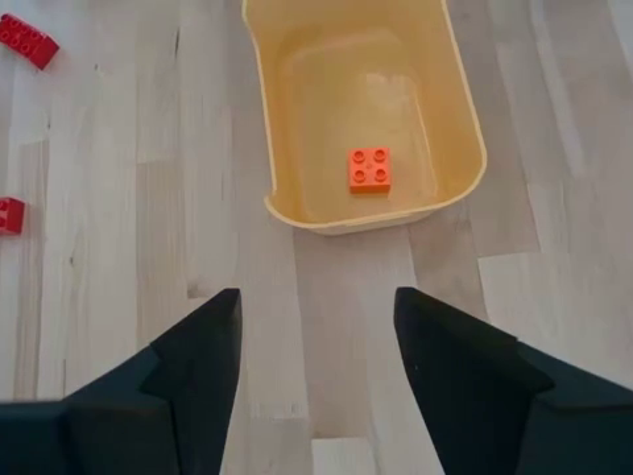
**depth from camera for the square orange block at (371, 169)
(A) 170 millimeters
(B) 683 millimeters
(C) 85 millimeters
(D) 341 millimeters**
D

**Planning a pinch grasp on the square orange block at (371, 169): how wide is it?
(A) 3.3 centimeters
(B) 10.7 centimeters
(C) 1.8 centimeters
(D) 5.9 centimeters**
A

